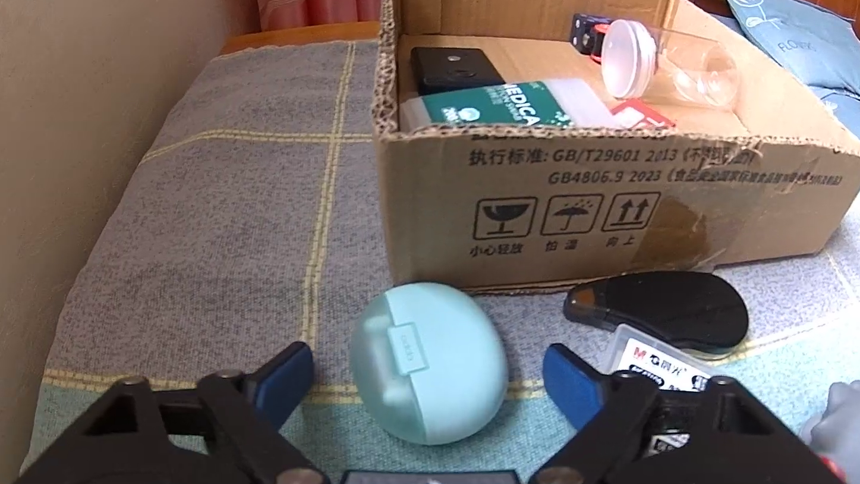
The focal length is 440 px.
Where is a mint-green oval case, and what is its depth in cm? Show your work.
Location: (428, 363)
Edge pixels: (355, 382), (503, 345)
Apparent size = sqrt((503 - 355)**2 + (382 - 345)**2) = 153 px
Physical size ~ 5.0 cm
Distance = focal length * physical size / apparent size = 440 * 5.0 / 153 = 14.4 cm
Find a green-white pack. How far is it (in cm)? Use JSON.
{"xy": [487, 113], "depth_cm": 16.6}
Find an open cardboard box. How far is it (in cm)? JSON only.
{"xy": [612, 214], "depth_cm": 14.8}
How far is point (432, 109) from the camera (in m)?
0.168
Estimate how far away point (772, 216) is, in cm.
15.8
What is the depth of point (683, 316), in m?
0.158
